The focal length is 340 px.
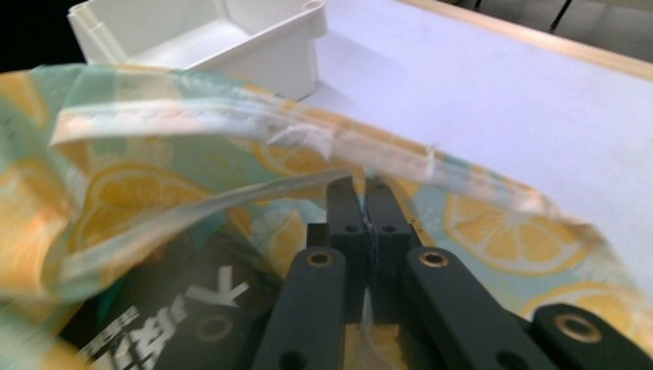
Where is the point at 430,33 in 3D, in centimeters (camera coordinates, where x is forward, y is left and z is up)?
(36.3, -11.4, 16.5)

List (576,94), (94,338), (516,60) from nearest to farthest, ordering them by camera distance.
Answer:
(94,338) → (576,94) → (516,60)

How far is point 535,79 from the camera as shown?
11.18 inches

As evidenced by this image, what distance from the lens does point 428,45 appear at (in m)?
0.349

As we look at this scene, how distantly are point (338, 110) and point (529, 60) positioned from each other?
0.179 meters

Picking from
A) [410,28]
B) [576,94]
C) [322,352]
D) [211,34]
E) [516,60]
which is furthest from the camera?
[211,34]

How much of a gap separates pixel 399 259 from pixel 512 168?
189mm

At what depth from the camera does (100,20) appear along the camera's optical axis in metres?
0.419

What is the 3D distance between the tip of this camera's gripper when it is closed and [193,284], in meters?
0.066

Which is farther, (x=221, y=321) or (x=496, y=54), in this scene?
(x=496, y=54)

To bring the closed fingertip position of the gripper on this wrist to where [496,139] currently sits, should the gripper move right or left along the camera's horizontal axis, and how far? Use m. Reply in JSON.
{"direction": "right", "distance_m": 0.119}

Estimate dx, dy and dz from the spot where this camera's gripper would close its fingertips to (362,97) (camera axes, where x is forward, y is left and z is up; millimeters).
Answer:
(199, -25, 87)

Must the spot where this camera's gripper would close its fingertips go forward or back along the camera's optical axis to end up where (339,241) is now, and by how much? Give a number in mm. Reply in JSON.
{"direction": "back", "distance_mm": 33}

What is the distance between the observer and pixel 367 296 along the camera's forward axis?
0.271 feet

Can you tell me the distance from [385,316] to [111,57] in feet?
1.642

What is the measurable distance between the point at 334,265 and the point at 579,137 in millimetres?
250

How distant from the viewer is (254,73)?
277mm

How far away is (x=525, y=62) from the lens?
0.300 meters

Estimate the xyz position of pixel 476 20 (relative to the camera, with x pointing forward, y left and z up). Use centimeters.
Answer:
(36.3, -16.4, 17.9)

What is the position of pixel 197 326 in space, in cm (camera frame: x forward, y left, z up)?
(5.6, 2.1, -2.4)

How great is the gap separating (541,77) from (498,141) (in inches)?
3.47

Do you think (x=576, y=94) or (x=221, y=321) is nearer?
(x=221, y=321)

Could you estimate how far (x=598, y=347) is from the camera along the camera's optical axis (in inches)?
1.97

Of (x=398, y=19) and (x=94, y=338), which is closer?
(x=94, y=338)

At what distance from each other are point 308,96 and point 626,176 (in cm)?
25.2

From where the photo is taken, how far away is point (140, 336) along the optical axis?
0.374 feet

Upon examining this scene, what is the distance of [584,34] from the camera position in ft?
4.486
